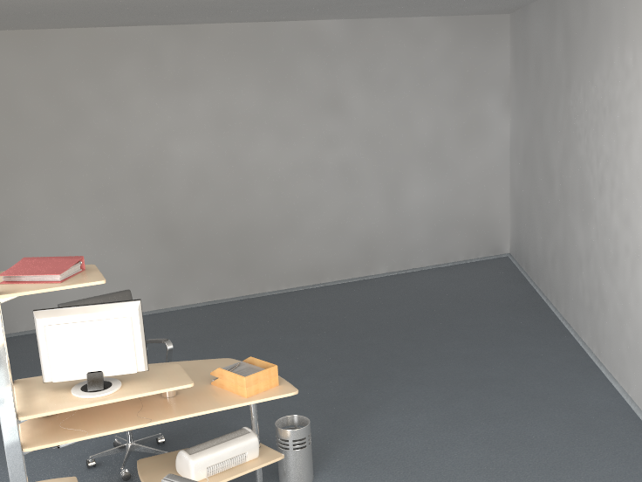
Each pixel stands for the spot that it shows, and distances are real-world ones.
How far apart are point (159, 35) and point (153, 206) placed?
175 centimetres

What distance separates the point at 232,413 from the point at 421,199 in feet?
15.3

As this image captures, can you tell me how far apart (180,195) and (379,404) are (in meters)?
3.69

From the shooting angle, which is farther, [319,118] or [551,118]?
[319,118]

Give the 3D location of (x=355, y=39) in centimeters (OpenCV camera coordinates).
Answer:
(38, -226, 880)

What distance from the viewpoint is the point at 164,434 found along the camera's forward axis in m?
5.31

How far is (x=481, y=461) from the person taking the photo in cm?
471

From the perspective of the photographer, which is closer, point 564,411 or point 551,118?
point 564,411

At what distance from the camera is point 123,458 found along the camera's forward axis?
4.97 m

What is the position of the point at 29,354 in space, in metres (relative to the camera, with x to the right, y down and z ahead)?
(-2.76, 1.07, 7.19)

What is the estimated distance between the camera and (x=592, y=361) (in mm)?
6248

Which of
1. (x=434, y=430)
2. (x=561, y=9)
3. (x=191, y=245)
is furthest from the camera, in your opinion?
(x=191, y=245)

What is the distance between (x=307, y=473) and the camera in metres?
4.51

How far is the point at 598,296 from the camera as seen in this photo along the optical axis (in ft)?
20.2

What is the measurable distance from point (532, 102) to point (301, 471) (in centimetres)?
540

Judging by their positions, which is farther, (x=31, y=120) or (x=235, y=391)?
(x=31, y=120)

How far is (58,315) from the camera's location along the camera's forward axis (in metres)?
3.72

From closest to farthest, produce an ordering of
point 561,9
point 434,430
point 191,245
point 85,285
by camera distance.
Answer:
point 85,285 → point 434,430 → point 561,9 → point 191,245

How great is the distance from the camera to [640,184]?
202 inches

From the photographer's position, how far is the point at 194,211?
8.37 meters

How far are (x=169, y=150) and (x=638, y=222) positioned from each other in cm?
480

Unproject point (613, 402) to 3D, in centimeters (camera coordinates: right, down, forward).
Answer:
(205, 113, 547)

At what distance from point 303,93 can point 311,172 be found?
88cm
